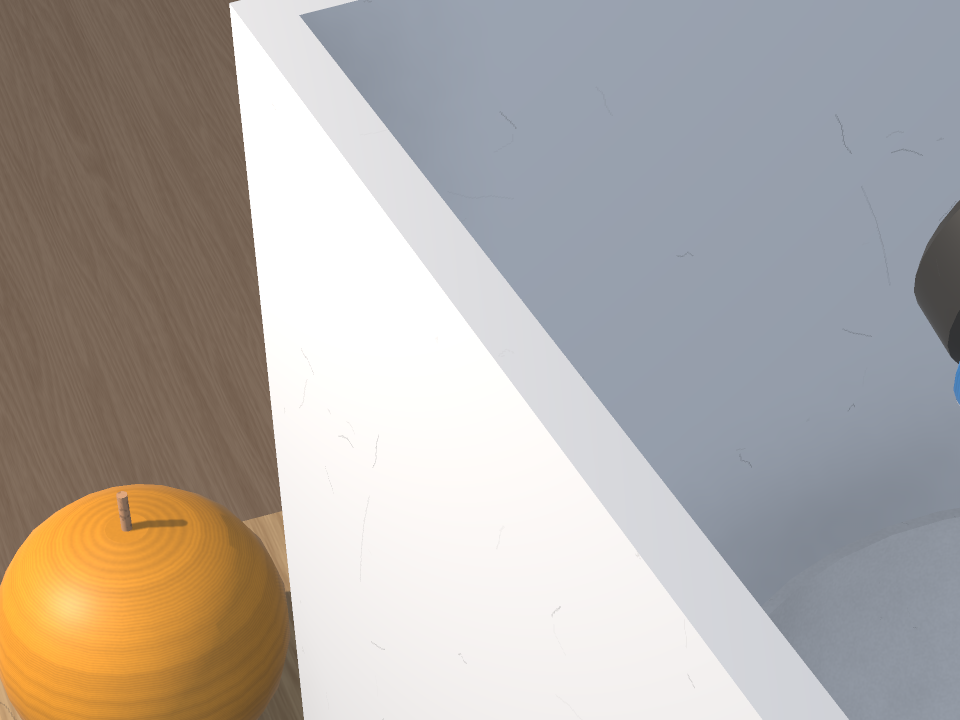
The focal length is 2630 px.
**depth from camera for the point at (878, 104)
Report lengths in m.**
~0.551 m

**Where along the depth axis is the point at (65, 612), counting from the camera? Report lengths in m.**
~0.593 m

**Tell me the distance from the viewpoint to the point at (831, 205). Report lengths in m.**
~0.562 m

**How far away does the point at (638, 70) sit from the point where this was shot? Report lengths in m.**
~0.518 m

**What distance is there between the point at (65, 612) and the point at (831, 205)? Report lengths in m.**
~0.193 m

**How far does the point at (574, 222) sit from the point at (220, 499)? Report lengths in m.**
~1.404 m

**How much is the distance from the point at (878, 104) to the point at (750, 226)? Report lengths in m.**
~0.037 m

